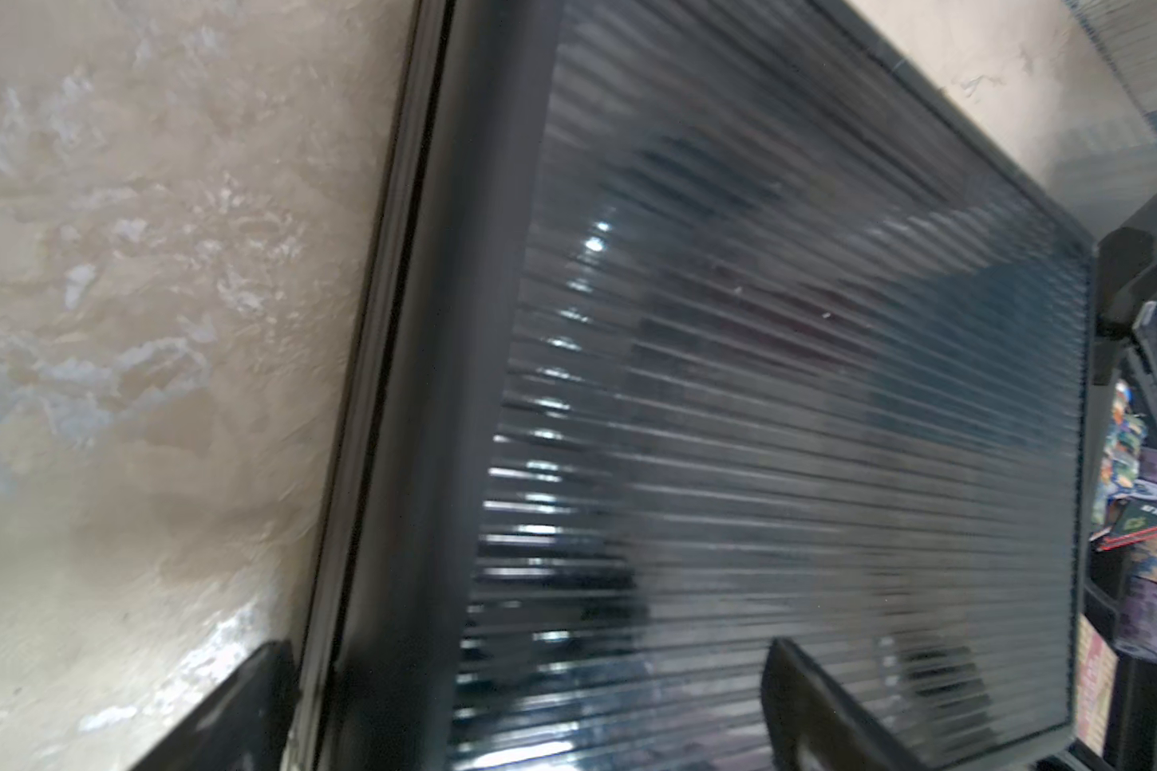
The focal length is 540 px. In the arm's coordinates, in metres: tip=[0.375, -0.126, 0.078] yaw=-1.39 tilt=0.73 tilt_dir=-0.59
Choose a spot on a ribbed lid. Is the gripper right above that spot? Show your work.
Ribbed lid: at (741, 393)
Spot straight below the gripper: (530, 662)
Offset right in the image: about 0.057 m
Offset up in the image: about 0.044 m
Image right, in the arm's axes = (cos(yaw), sin(yaw)) = (cos(-1.39), sin(-1.39)) = (0.180, -0.984)
Image up, in the arm's axes = (-sin(yaw), cos(yaw)) = (0.984, 0.180)
Move = offset right * image right + offset up * image up = 0.057 * (0.180, -0.984) + 0.044 * (0.984, 0.180) = (0.054, -0.048) m
Goal = tip + move = (0.375, -0.126) + (0.054, -0.048) = (0.429, -0.174) m
Distance to move = sqrt(0.054^2 + (-0.048)^2) = 0.072 m
Lined up (within 0.02 m)? 0.072 >= 0.02, so no
